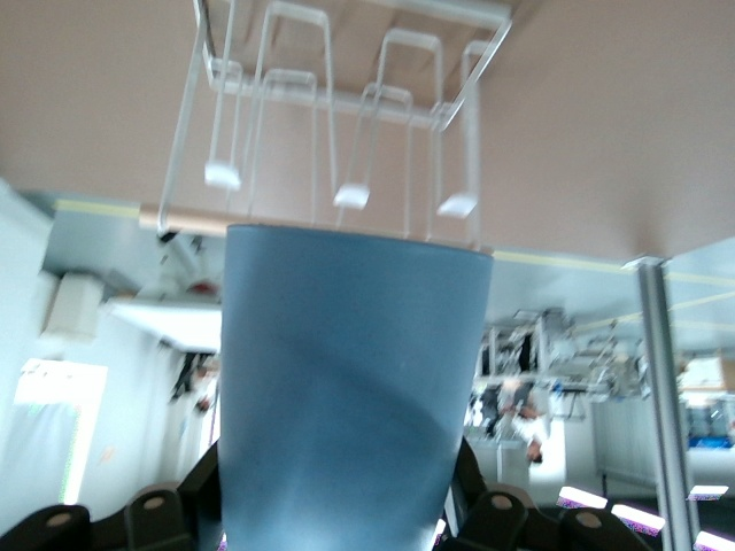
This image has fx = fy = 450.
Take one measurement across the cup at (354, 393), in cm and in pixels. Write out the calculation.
Actual size ≈ 6.2 cm
Endpoints: (223, 386), (468, 400)
Apparent size = √((468 − 223)² + (400 − 386)²) = 245 px
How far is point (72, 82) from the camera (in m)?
0.422
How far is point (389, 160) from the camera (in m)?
0.534
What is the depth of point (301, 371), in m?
0.097
